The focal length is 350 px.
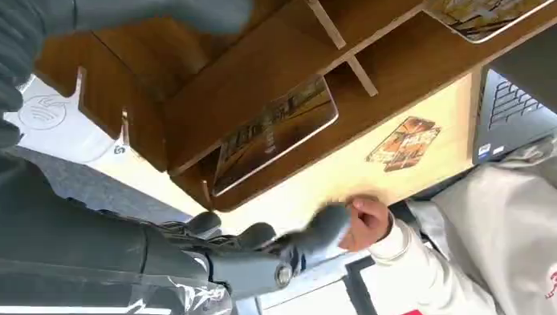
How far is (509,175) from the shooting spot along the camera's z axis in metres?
0.86

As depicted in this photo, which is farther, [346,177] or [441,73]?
[346,177]

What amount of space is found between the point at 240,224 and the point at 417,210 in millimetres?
624

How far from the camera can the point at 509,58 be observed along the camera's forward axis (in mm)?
343

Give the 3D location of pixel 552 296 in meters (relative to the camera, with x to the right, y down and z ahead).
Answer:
(0.594, 0.304, 0.794)

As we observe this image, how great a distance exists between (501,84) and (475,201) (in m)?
0.56

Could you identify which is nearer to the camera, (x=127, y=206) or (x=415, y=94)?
(x=415, y=94)

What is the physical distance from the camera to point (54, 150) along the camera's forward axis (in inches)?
10.05

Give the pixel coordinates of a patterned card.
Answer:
[276,130]

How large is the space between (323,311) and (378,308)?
56.6 cm

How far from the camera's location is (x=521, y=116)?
18.65 inches

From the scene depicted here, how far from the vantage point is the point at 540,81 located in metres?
0.31

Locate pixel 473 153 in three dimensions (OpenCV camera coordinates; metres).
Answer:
(0.291, -0.006, 0.539)

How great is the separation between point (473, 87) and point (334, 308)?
3.59 metres

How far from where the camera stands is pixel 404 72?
0.535 feet

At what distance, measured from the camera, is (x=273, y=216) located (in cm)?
53.1

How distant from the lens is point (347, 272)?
3.59 metres
